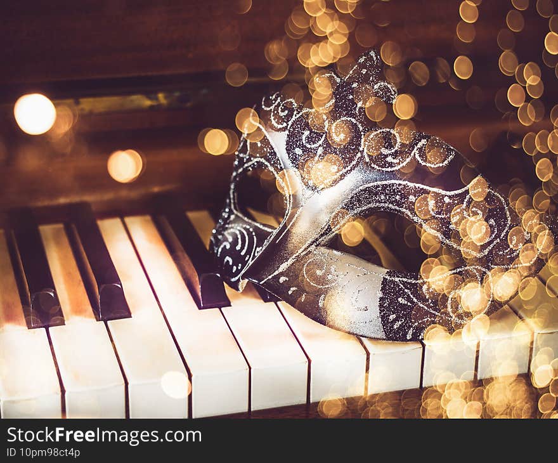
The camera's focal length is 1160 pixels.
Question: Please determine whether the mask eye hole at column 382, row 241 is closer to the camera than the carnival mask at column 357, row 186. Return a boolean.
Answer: False

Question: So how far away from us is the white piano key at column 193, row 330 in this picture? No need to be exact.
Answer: 48 centimetres

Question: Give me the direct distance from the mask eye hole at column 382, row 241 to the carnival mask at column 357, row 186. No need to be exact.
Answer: 9 centimetres

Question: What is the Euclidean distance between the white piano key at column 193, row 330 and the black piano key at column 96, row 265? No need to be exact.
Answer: 6 centimetres

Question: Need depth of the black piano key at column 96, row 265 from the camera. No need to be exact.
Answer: 50 centimetres

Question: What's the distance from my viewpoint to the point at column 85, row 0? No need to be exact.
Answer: 52 centimetres

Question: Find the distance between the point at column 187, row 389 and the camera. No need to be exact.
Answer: 45 centimetres

